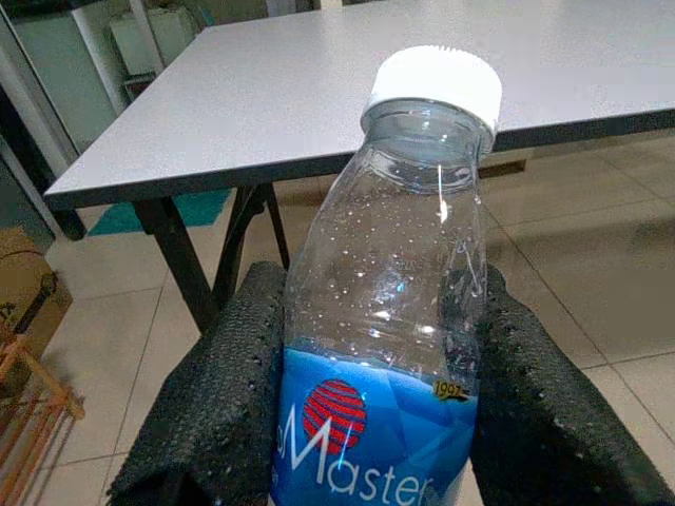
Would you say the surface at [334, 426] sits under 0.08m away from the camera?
Yes
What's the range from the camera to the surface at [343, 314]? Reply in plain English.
Its depth is about 0.069m.
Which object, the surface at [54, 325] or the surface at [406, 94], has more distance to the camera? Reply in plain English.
I think the surface at [54, 325].
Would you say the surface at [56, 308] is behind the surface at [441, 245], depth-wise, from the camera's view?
Yes
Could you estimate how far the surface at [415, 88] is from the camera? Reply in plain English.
Maybe 0.075m.
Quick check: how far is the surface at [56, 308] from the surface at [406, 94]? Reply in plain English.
Somewhere around 1.359m.
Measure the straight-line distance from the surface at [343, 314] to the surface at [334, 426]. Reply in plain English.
Close to 0.017m.
